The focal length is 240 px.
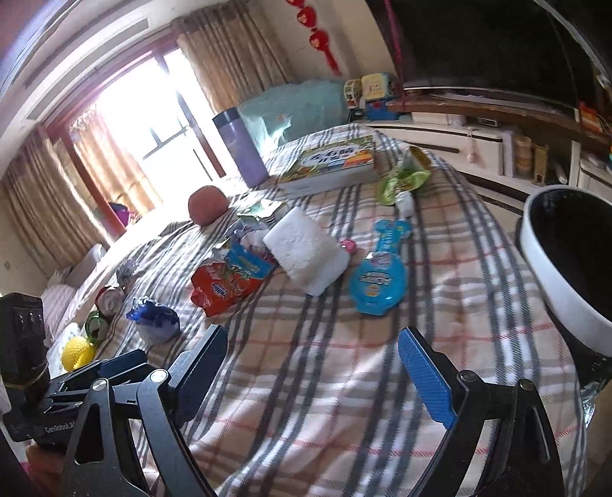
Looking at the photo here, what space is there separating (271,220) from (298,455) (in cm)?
26.3

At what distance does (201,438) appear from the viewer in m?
0.135

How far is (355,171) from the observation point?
0.331 meters

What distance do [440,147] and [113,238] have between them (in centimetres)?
289.0

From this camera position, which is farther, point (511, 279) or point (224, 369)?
point (224, 369)

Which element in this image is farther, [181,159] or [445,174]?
[181,159]

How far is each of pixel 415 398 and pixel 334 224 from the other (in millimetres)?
214

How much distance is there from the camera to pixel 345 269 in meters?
0.218

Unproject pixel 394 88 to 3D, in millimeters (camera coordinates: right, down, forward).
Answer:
(551, -1136, 1159)

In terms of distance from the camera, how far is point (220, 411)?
0.152 m

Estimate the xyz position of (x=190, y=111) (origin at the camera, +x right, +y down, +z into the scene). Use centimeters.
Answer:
(-126.6, -158.9, 186.9)

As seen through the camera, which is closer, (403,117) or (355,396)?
(355,396)

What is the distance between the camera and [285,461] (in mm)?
109

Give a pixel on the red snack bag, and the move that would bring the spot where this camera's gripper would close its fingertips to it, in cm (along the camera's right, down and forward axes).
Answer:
[226,283], offset (-9.0, -1.4, 10.8)

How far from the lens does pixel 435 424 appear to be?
9.8 cm

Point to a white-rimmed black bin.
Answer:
(565,263)

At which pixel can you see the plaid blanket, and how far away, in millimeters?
(344, 382), 142 millimeters

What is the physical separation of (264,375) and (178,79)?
2.834 m

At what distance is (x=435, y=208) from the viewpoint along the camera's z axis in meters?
0.228

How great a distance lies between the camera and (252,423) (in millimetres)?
138
